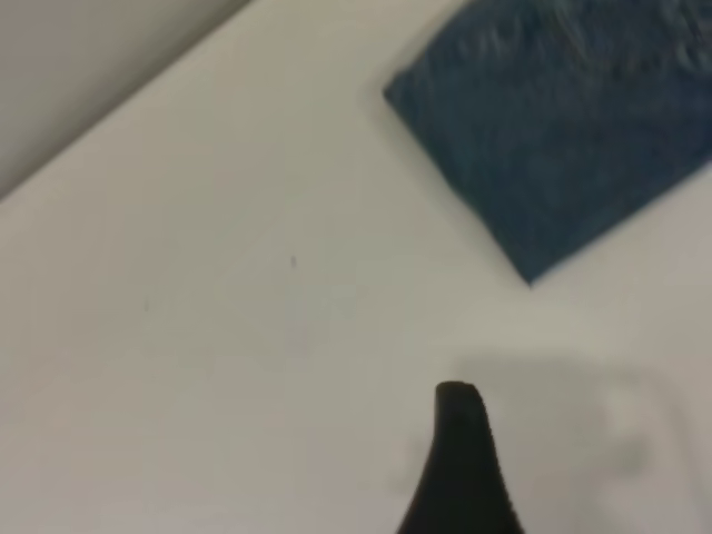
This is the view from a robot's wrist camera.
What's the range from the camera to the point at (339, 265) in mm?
~532 millimetres
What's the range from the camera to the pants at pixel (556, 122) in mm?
~481 millimetres
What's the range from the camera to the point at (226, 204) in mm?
~559 millimetres
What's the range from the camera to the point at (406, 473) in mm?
~485 millimetres
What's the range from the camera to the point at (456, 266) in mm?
~515 millimetres
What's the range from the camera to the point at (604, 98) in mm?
~476 millimetres
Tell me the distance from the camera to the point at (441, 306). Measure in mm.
~511 millimetres
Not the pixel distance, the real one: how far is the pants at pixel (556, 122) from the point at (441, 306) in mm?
~155 millimetres
